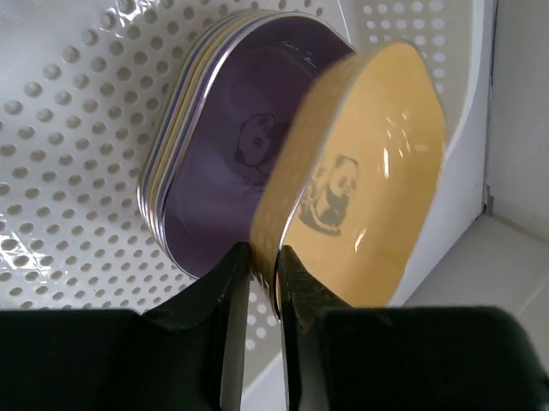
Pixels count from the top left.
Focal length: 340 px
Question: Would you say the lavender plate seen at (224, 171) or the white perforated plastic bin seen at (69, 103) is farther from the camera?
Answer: lavender plate

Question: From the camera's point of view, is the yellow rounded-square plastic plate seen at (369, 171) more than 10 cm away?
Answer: Yes

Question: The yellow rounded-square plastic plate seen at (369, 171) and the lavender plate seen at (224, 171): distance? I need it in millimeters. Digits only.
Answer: 88

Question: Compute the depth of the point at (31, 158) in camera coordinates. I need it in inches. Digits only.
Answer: 6.4

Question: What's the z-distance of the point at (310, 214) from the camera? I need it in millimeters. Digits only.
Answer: 187

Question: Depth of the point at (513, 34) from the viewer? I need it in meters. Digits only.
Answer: 0.395

